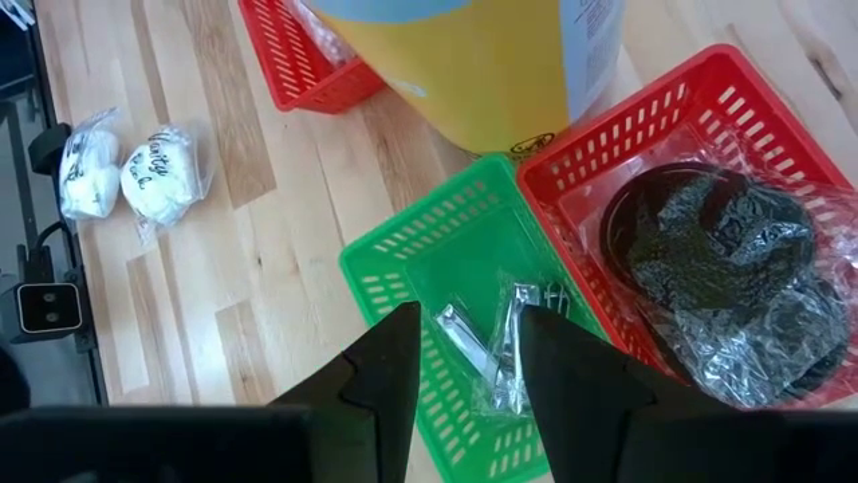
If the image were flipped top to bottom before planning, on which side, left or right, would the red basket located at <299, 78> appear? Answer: left
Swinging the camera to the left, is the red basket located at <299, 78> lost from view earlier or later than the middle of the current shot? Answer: later
